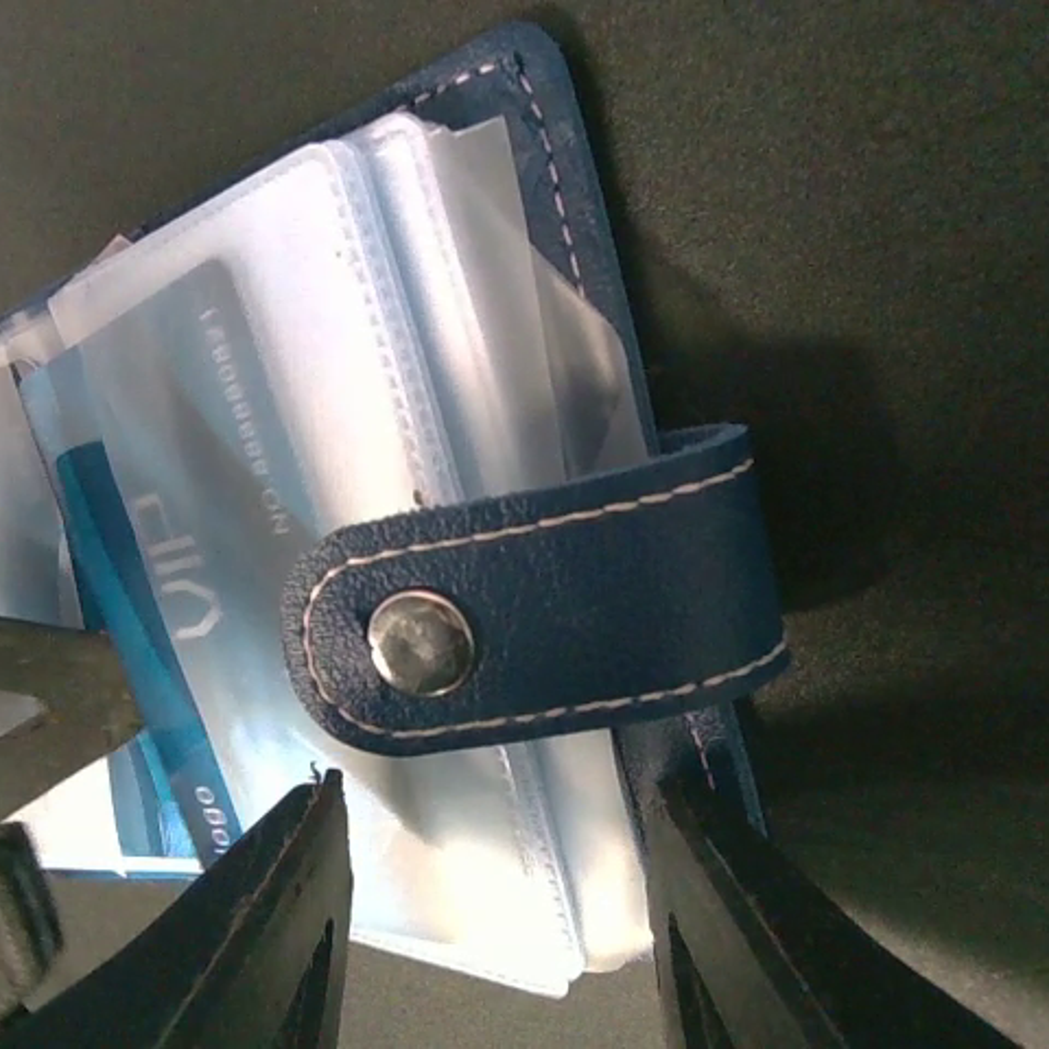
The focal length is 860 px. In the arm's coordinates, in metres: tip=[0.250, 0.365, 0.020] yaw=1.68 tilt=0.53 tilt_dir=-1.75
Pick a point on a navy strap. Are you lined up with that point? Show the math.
Navy strap: at (551, 591)
Going straight down, the gripper lands at: (501, 825)
Error right in the picture ≈ 0.011 m
Error up in the picture ≈ 0.034 m
Picture right, in the arm's axes = (cos(yaw), sin(yaw)) = (cos(1.68), sin(1.68)) = (-0.109, 0.994)
Picture up, in the arm's axes = (-sin(yaw), cos(yaw)) = (-0.994, -0.109)
Move = error right × picture right + error up × picture up = 0.011 × (-0.109, 0.994) + 0.034 × (-0.994, -0.109) = (-0.035, 0.007) m
Target = tip + move = (0.250, 0.365) + (-0.035, 0.007) = (0.215, 0.372) m
Length of the move = √((-0.035)² + 0.007²) = 0.036 m
Lined up (within 0.02 m)? 0.036 ≥ 0.02, so no
